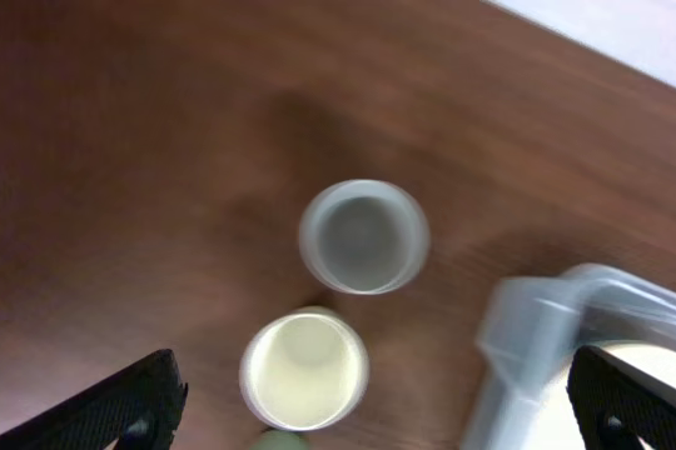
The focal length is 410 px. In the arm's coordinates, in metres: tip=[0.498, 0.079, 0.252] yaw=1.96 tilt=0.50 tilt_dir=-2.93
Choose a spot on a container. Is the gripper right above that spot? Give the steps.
Container: at (595, 305)
Spot straight below the gripper: (351, 275)
Gap right in the picture ≈ 0.224 m
Gap up in the picture ≈ -0.029 m
Picture right, in the arm's axes = (cos(yaw), sin(yaw)) = (cos(1.96), sin(1.96)) = (-0.379, 0.925)
Picture up, in the arm's axes = (-sin(yaw), cos(yaw)) = (-0.925, -0.379)
Move = gap right · picture right + gap up · picture up = 0.224 · (-0.379, 0.925) + (-0.029) · (-0.925, -0.379) = (-0.058, 0.218) m
New position = tip + move = (0.498, 0.079) + (-0.058, 0.218) = (0.440, 0.297) m
Distance to move = √((-0.058)² + 0.218²) = 0.226 m
Lined up (within 0.02 m)? 0.226 ≥ 0.02, so no
